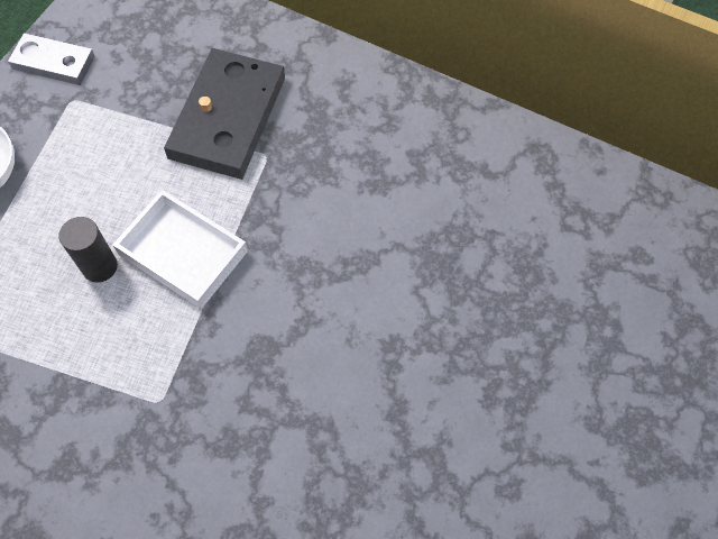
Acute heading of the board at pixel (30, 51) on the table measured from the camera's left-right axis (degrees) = 15
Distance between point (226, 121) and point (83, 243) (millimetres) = 259
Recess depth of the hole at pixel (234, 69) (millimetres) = 7
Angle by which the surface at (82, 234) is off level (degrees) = 0
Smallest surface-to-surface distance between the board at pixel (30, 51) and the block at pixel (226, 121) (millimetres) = 160
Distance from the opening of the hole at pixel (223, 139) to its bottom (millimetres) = 9
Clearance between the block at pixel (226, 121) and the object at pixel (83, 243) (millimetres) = 149
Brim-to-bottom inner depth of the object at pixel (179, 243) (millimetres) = 23
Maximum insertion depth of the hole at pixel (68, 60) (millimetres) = 13
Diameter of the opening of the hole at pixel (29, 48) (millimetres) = 26
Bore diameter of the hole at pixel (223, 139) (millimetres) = 25
